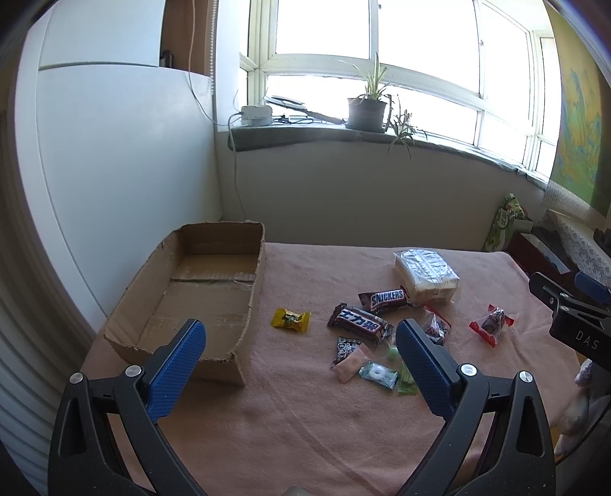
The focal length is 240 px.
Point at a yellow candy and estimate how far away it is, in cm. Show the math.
Position in the image: (285, 319)
Edge pixels: (273, 316), (308, 322)
Apparent span = sqrt((308 - 273)**2 + (322 - 316)**2) = 36 px
True span ~ 4.7 cm
Distance from the camera = focal length * true span / apparent span = 240 * 4.7 / 36 = 31.3 cm
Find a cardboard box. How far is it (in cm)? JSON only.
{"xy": [204, 272], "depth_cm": 36.8}
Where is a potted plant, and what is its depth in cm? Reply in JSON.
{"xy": [366, 109], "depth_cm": 65.5}
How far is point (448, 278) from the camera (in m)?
0.301
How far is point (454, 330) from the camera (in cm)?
27.3
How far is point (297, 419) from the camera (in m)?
0.189
